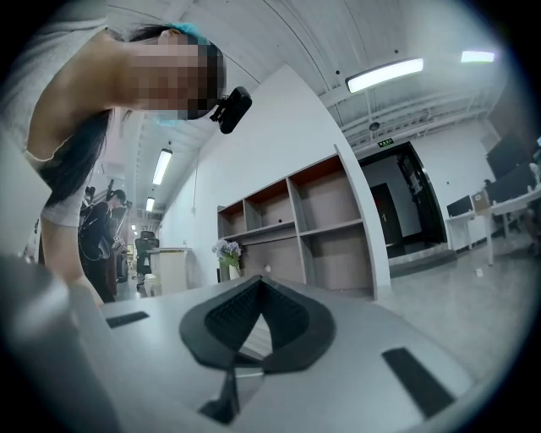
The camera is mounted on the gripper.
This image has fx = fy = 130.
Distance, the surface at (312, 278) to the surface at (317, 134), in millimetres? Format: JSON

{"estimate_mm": 797}

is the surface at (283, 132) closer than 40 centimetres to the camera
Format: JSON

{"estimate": false}

